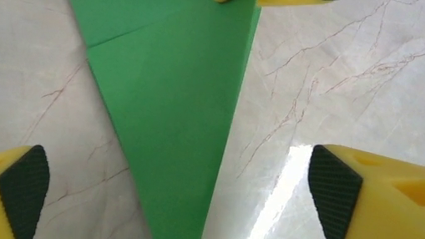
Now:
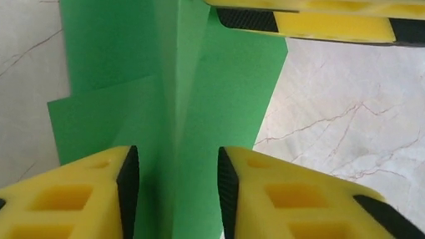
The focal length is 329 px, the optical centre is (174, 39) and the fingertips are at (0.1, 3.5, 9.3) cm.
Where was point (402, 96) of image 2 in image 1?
out of view
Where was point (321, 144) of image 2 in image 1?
[359, 42]
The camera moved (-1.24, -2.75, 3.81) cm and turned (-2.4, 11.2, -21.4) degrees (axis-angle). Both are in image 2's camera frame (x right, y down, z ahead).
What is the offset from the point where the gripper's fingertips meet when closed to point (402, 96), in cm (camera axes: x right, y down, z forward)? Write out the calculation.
Match in image 1: out of view, so can't triangulate
Depth by eye ≈ 21.0 cm
Right of the camera ≈ 14.7 cm
Down from the camera ≈ 3.7 cm
Offset = (right, down, depth) − fingertips = (14.7, 3.7, 21.0) − (0.1, 3.5, 9.3) = (14.6, 0.2, 11.7) cm
Between the fingers? no
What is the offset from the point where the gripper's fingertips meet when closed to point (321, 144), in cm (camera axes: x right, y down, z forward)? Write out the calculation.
Match in image 1: (359, 42)
Lens distortion: small
Corrected for the turn = (359, 42) rotated by (2.4, -11.2, 21.4) degrees = (273, 79)
Shift in y = 79 − 144 = -65 px
Pixels from centre = 79 − 39 = 40 px
Depth = (focal length × move down − pixels from centre × move ahead) / shift = (329 × (-2.75) − 40 × 3.81) / (-65) = (-904.75 − 152.4) / (-65) = -1057.15 / (-65) = 16.3 cm
Right of the camera = (x − centre x) × depth / focal length = (321 − 174) × 16.3 / 329 = 7.3 cm
Down from the camera = (y − centre y) × depth / focal length = (144 − 39) × 16.3 / 329 = 5.2 cm
Offset = (right, down, depth) − fingertips = (7.3, 5.2, 16.3) − (0.1, 3.5, 9.3) = (7.2, 1.7, 7.0) cm
Between the fingers? no
